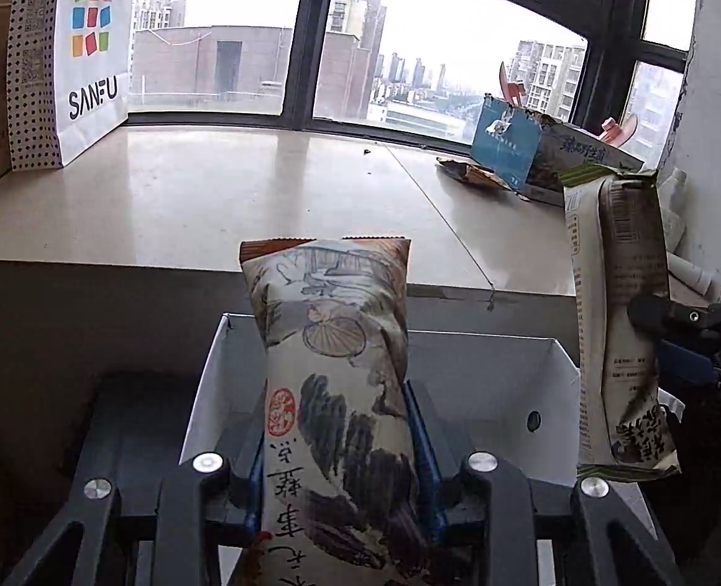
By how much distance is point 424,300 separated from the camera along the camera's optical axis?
13.34 inches

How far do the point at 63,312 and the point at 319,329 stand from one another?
0.316 m

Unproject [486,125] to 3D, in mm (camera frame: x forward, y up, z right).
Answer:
(733, 358, 272)

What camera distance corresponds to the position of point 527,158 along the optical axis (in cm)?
60.8

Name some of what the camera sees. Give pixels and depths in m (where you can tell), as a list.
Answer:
- window ledge (204, 197)
- open white box (483, 377): 0.322 m
- orange-trimmed packet (334, 389): 0.093 m

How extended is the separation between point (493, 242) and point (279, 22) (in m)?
0.617

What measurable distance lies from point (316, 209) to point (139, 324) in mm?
225

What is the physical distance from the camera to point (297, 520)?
7.4 cm

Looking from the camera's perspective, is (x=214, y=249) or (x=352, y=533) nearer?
(x=352, y=533)

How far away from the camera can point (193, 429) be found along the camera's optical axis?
188mm

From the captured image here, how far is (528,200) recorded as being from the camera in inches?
24.77

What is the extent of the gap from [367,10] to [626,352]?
2.581ft

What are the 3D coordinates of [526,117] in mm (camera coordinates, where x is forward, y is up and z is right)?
(598, 318, 304)

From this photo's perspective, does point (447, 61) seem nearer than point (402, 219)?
No

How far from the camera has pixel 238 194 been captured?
41.7 centimetres

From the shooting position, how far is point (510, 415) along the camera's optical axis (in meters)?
0.353

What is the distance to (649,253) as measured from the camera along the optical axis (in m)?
0.153

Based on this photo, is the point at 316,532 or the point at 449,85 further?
the point at 449,85
